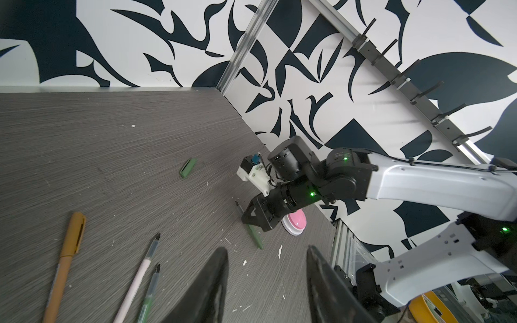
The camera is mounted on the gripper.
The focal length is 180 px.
Would pushing the orange pen located at (76, 225) toward the gripper mean moving it leftward in the camera's view?
Answer:
No
Turn this picture through a half turn: is the green pen located at (148, 301) then on the right or left of it?
Answer:
Right
